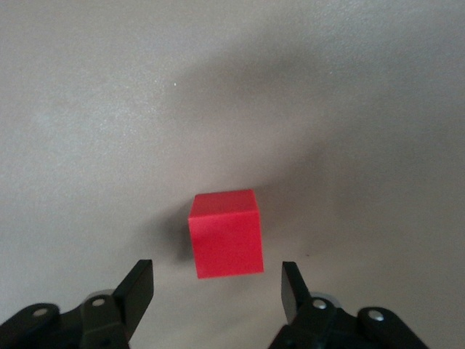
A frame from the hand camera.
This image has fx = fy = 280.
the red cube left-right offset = right 0.005 metres
